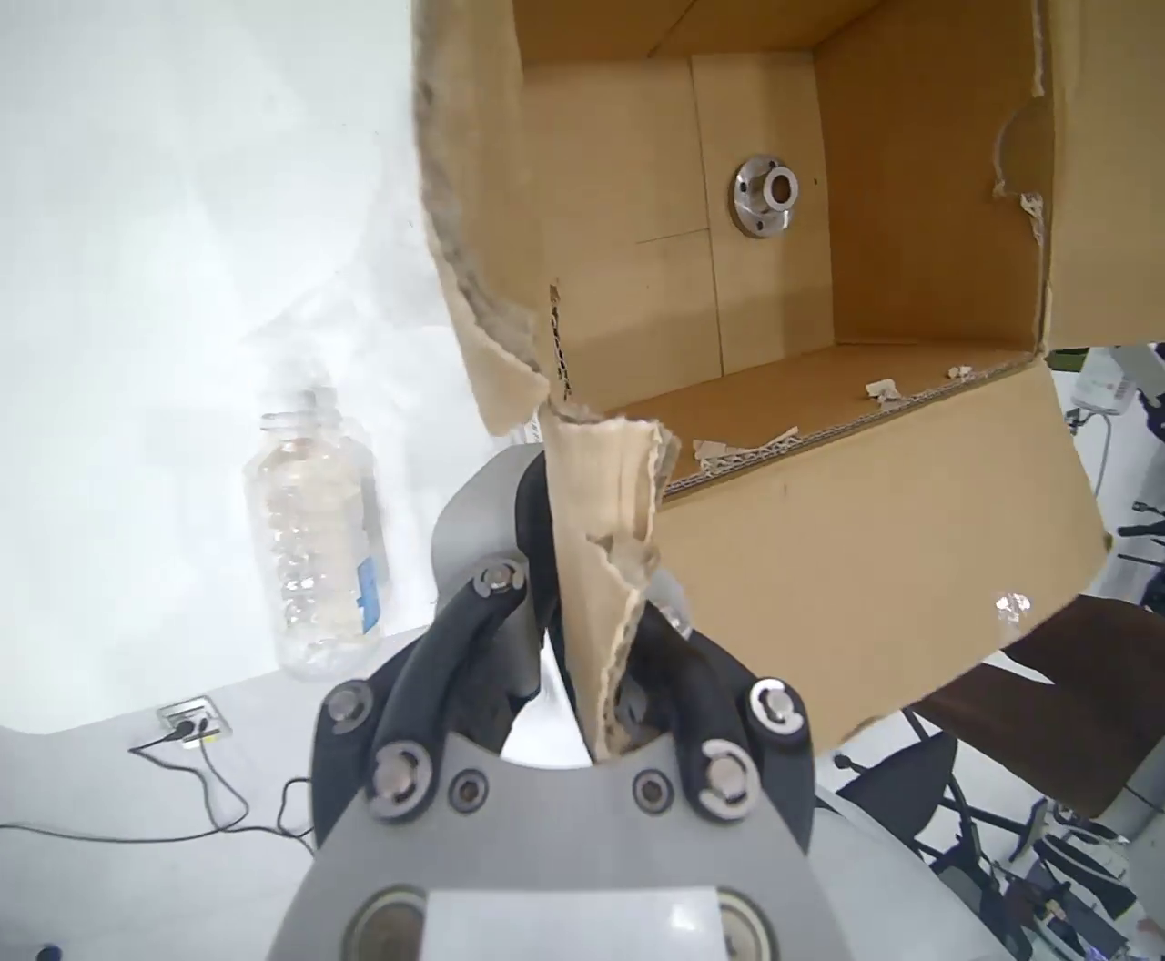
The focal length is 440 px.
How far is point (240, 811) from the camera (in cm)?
98.8
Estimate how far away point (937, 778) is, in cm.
112.1
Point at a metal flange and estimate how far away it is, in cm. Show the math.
Pixel: (767, 197)
Edges: (749, 236), (776, 158)
Span in the image = sqrt((776 - 749)^2 + (236 - 158)^2) = 83 px
Actual span ≈ 6.0 cm
Distance from the camera = focal length * actual span / span in the image = 440 * 6.0 / 83 = 31.8 cm
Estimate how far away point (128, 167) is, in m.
0.219
